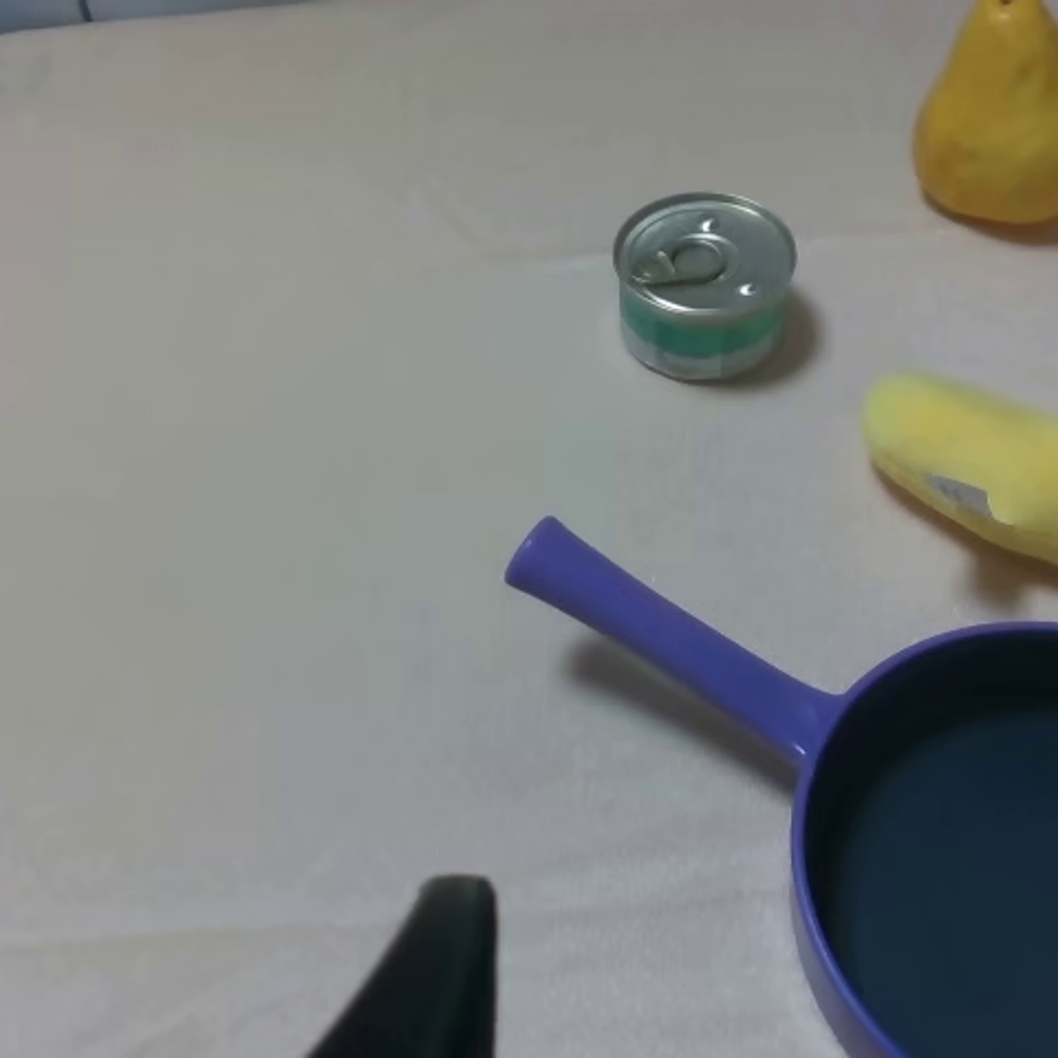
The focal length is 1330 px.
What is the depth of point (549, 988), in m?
0.36
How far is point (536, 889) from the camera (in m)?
0.37
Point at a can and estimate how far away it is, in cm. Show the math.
Pixel: (704, 263)
Edges: (705, 195), (705, 378)
Size in the image = 378 - 195 = 183 px
Physical size ≈ 7.0 cm
Depth = focal length * physical size / size in the image = 1330 * 7.0 / 183 = 50.9 cm
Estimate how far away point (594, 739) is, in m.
0.40
